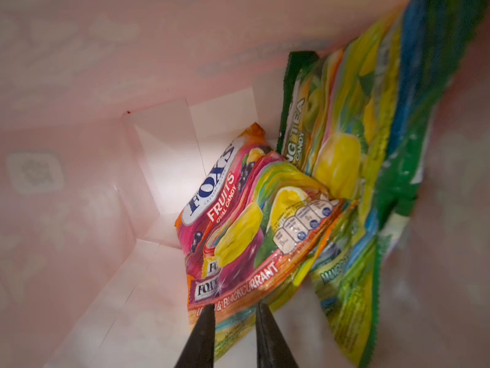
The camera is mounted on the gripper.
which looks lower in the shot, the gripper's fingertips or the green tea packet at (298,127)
The gripper's fingertips
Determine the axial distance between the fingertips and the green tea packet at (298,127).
9.6 centimetres
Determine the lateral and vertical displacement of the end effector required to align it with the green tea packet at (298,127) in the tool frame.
Right 4.9 centimetres, up 6.2 centimetres
